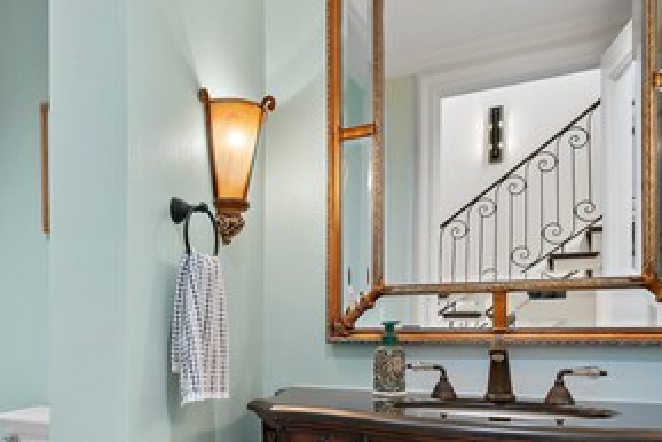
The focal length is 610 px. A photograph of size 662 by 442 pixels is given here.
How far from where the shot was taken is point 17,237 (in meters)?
2.46

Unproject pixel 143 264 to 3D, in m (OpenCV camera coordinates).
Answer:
(-0.45, 0.10, 1.37)

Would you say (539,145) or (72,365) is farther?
(539,145)

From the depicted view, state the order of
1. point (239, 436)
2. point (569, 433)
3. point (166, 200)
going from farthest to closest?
1. point (239, 436)
2. point (166, 200)
3. point (569, 433)

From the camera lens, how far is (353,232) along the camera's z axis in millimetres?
2044

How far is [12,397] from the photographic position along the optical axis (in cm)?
235

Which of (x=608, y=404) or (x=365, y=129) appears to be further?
(x=365, y=129)

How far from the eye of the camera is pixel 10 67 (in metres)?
2.60

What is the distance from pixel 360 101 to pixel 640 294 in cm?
97

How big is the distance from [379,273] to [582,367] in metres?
0.61

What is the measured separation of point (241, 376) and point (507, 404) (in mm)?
770

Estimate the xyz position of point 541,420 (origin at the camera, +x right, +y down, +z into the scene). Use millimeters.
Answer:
(447, 449, 1411)

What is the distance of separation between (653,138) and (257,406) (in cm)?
124

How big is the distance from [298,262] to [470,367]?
24.9 inches

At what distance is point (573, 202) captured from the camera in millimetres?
1887

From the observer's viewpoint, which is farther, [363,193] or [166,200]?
[363,193]

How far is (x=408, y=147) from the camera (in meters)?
2.05

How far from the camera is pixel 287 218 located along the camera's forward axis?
2.12 m

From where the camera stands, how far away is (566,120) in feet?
6.33

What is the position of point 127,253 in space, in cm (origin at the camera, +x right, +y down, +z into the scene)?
(-46, 7, 132)

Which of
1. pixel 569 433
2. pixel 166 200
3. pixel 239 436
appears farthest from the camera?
pixel 239 436

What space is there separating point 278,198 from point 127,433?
107cm

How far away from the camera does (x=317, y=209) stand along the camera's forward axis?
2.10m
